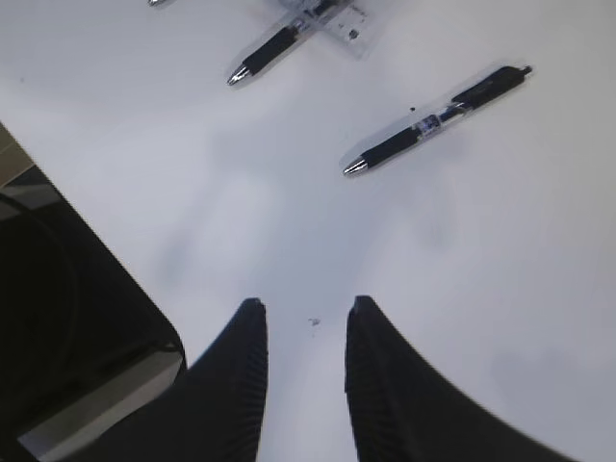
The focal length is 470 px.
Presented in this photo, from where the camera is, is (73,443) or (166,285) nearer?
(166,285)

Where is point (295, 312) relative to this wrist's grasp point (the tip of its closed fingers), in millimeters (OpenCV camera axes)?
(-8, 40, 190)

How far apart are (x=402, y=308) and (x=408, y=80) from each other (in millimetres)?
154

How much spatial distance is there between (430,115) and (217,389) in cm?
27.0

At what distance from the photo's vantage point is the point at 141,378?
773 millimetres

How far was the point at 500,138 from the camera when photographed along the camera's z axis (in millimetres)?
323

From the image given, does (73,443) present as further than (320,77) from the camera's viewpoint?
Yes

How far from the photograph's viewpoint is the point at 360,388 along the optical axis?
100mm

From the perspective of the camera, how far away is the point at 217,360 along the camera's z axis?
0.285 feet

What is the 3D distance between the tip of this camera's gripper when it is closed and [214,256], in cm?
20.0

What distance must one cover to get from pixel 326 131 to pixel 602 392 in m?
0.253

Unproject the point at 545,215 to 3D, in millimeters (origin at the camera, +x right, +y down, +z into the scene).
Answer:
(159, 2, 321)

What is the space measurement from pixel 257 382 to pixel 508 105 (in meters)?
0.289

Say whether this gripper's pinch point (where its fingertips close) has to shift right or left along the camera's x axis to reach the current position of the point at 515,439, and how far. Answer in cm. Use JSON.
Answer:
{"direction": "right", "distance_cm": 2.9}

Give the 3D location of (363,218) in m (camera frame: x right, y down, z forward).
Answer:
(0.036, 0.004, 0.316)

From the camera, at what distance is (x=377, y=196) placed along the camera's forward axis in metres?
0.317

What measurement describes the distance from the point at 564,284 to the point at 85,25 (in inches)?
14.26

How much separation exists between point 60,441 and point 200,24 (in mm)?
584

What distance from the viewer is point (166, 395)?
3.01 inches

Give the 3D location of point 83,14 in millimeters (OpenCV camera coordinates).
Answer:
(-149, -130, 314)

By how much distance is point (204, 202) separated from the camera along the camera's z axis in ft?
1.024

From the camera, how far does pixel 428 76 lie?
1.059 ft

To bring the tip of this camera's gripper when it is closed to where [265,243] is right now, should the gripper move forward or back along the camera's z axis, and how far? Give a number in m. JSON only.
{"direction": "forward", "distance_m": 0.191}

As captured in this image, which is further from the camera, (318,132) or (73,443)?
(73,443)

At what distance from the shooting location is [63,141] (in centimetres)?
31.0
